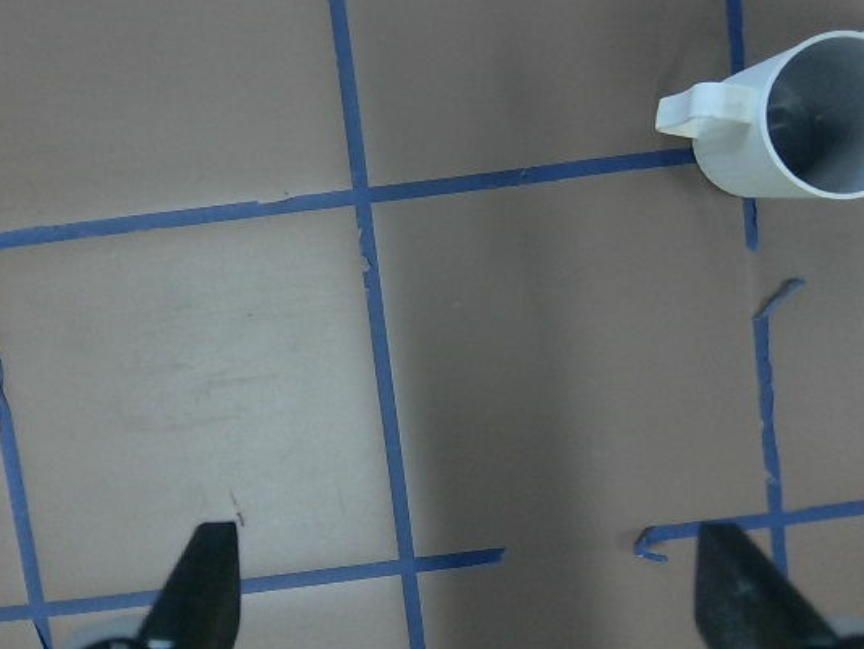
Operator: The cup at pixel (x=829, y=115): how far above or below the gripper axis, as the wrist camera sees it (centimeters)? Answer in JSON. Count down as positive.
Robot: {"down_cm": -11.6}
